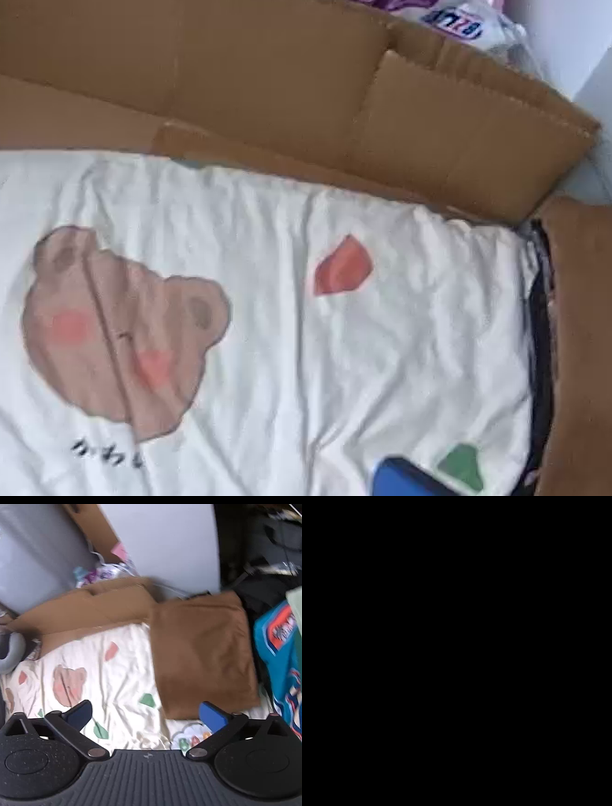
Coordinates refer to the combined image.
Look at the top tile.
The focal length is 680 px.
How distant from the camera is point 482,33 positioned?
27.10 inches

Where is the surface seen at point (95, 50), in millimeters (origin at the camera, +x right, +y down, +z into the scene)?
(-239, -236, 741)

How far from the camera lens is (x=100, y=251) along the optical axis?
671 mm

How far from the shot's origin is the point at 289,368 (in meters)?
0.657

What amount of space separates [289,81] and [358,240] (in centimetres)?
19.0

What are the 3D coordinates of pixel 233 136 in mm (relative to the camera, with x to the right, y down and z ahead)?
(-84, -133, 795)

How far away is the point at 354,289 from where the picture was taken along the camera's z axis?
0.721 m

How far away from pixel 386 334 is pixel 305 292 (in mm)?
95

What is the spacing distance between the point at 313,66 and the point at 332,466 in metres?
0.400

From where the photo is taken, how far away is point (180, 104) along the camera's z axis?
78.1 centimetres

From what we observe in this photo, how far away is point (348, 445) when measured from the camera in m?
0.631

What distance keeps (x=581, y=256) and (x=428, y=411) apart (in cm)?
22.6

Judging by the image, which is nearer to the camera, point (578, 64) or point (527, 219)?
point (578, 64)

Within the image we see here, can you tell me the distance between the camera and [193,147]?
77.2 centimetres

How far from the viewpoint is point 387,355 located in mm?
689

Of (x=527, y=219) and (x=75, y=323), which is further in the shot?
(x=527, y=219)

